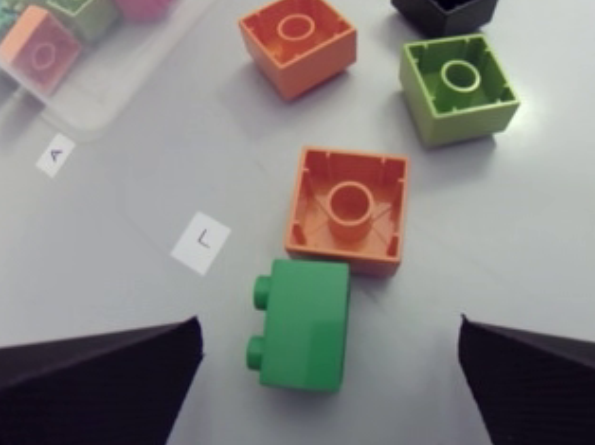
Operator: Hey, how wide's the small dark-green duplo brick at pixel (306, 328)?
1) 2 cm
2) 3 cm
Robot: 1
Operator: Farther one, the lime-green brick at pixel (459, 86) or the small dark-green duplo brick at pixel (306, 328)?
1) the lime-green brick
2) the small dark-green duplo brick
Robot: 1
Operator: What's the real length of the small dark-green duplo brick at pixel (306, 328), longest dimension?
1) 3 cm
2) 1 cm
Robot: 1
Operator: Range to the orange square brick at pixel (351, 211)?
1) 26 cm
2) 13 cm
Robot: 2
